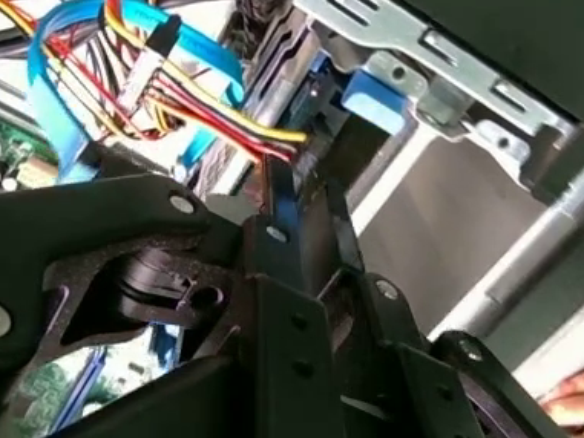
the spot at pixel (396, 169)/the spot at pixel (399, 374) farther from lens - The spot at pixel (396, 169)
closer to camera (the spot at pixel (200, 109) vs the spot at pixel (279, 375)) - The spot at pixel (279, 375)
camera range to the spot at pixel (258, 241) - 116 mm
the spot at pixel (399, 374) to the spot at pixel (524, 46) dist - 89 mm
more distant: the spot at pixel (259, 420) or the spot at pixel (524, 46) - The spot at pixel (524, 46)
